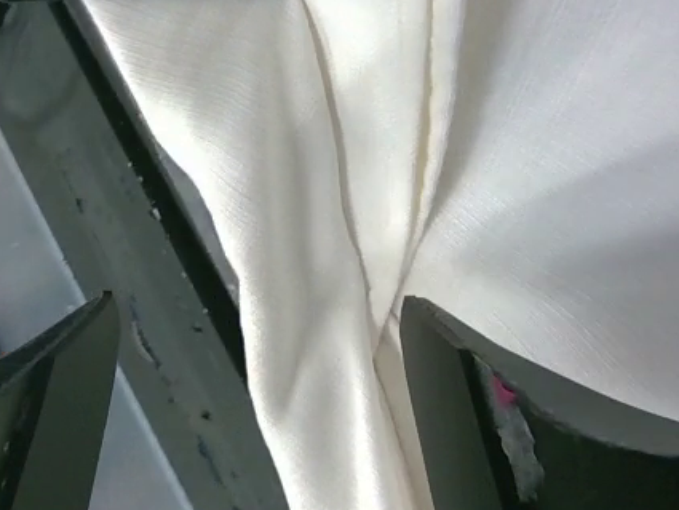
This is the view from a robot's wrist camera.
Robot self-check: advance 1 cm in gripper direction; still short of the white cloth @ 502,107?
Yep.
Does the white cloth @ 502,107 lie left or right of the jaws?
Right.
